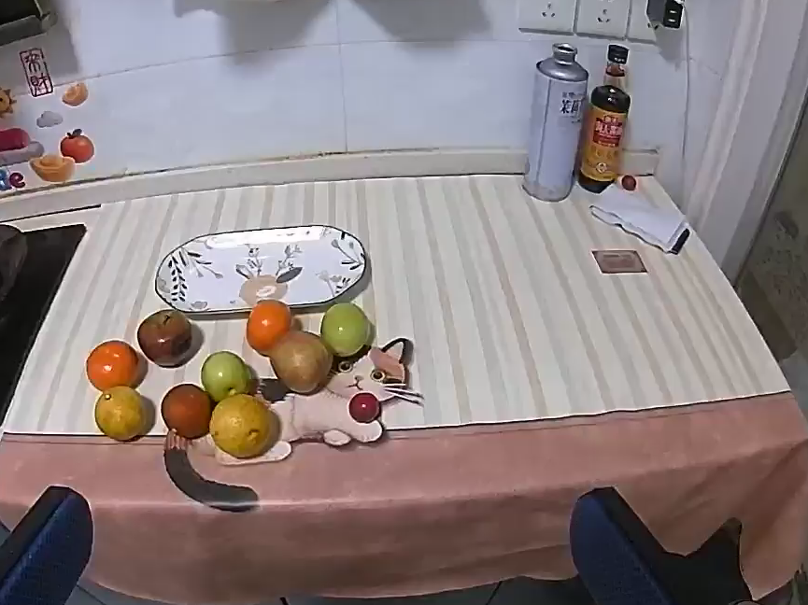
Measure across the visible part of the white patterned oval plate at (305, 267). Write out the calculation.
Actual size: about 28.1 cm
Edge pixels: (155, 277), (366, 262)
Size in pixels = sqrt((366 - 155)^2 + (277 - 262)^2) = 212 px
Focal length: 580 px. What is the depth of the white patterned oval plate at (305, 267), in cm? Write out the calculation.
Depth = focal length * actual size / size in pixels = 580 * 28.1 / 212 = 76.9 cm
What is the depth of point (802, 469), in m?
0.530
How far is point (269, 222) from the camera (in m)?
0.853
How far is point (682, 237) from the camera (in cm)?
75.6
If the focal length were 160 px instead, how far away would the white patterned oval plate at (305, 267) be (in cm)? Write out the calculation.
Depth = focal length * actual size / size in pixels = 160 * 28.1 / 212 = 21.2 cm
